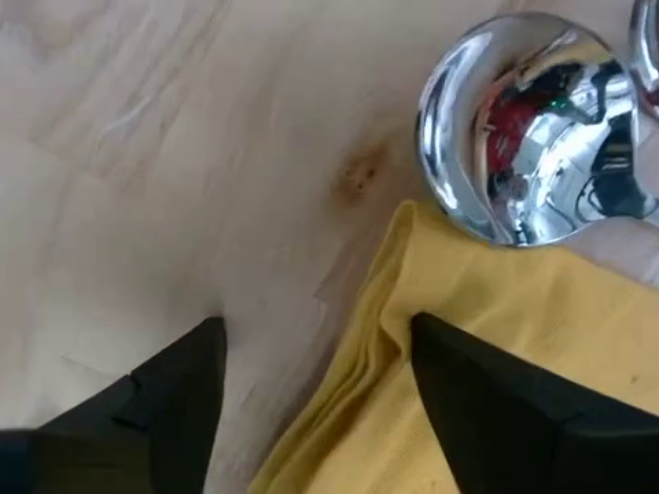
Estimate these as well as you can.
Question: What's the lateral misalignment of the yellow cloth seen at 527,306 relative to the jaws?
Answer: Right 0.048 m.

